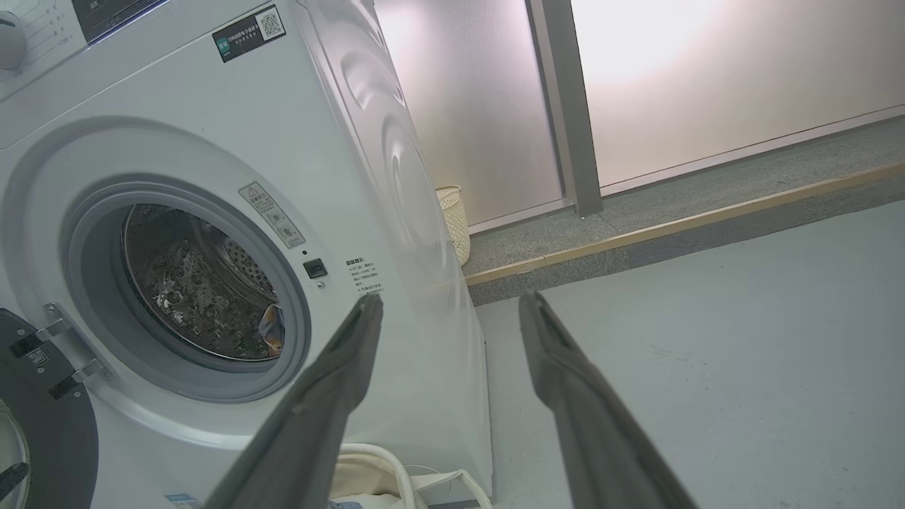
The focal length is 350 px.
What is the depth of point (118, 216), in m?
0.454
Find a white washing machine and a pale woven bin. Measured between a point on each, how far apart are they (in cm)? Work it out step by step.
White washing machine: at (221, 200), depth ≈ 39.5 cm
Pale woven bin: at (454, 200), depth ≈ 111.0 cm
Offset in the image plane ≈ 29.4 cm
Depth offset = 111.0 - 39.5 = 71.5 cm
Straight-line distance = √(offset in the image plane² + depth offset²) = √(29.4² + 71.5²) = 77.3 cm
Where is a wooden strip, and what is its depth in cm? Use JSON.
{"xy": [645, 234], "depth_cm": 103.6}
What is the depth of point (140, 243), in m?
0.564
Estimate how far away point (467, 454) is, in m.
0.518
